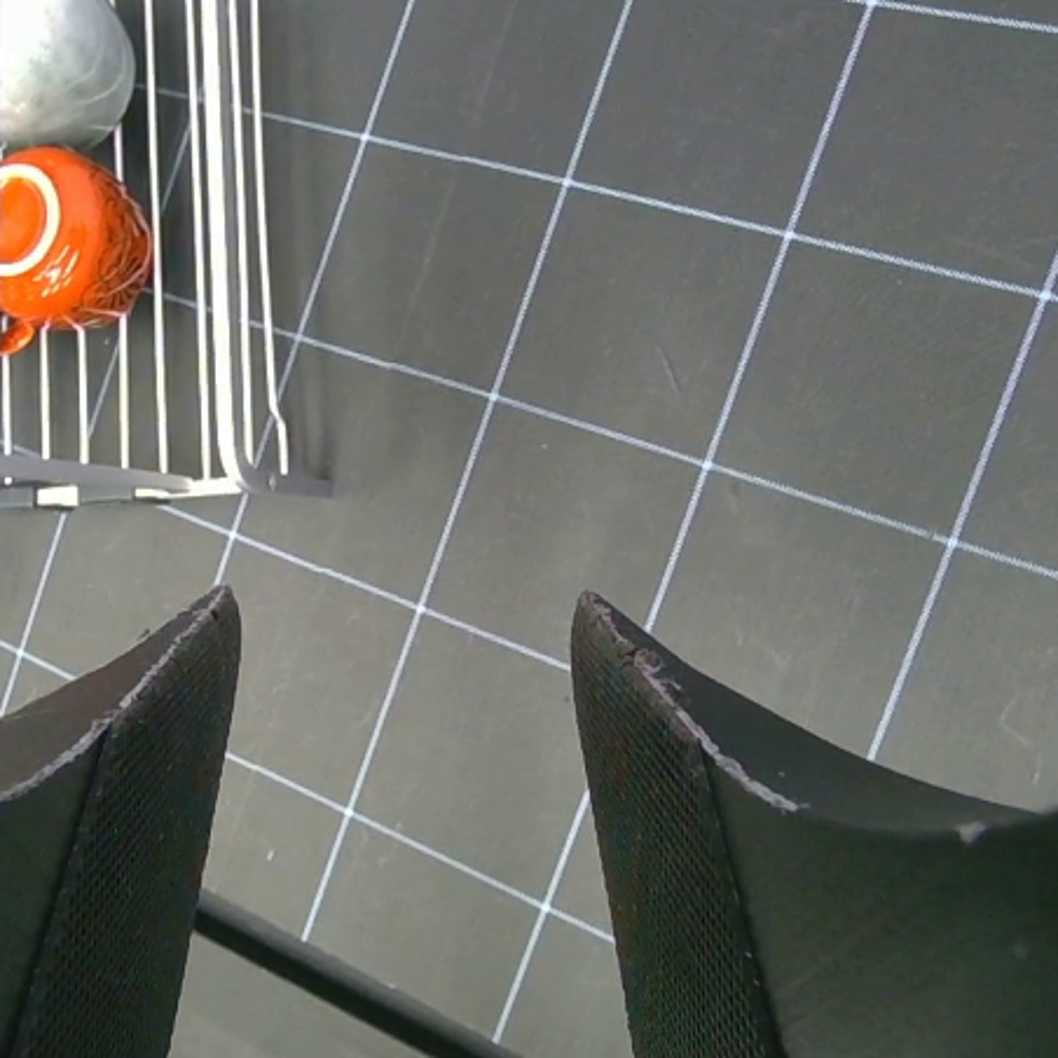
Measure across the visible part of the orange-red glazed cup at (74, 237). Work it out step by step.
True span ≈ 7.8 cm
Edge pixels: (74, 153), (74, 326)
Span in pixels = 326 - 153 = 173 px
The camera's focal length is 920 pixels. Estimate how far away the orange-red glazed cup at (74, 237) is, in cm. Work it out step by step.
Depth = focal length * true span / span in pixels = 920 * 7.8 / 173 = 41.5 cm
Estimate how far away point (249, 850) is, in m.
0.47
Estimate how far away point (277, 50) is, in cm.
48.7
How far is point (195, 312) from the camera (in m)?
0.49
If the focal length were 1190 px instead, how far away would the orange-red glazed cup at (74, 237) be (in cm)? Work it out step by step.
Depth = focal length * true span / span in pixels = 1190 * 7.8 / 173 = 53.7 cm
